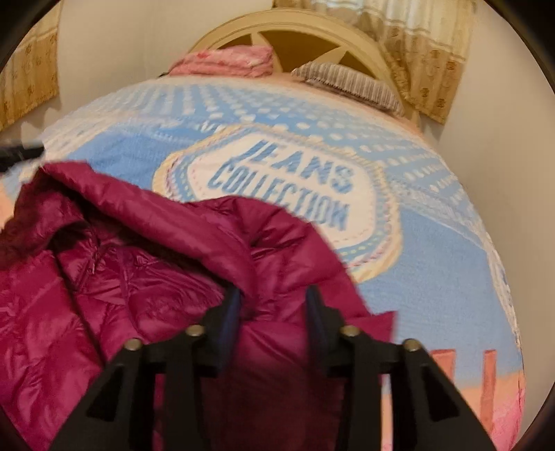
* **3D distance between the jacket at pixel (103, 295) and the spot at (452, 223) (m):** 0.548
* **3D distance between the spot at (413, 152) and the spot at (264, 196) (m):** 0.656
* **3D distance between the spot at (100, 164) and the spot at (218, 331) (m):** 0.340
* **3D distance between the spot at (402, 209) and the spot at (332, 326) (m):** 0.311
* **lens-to-spot at (332, 326) distance (m):** 0.081
* **viewer distance to the spot at (402, 209) (m):** 0.307
* **depth at the jacket at pixel (103, 295) (m):** 0.112
* **the spot at (218, 331) depth (from camera) (m):** 0.076
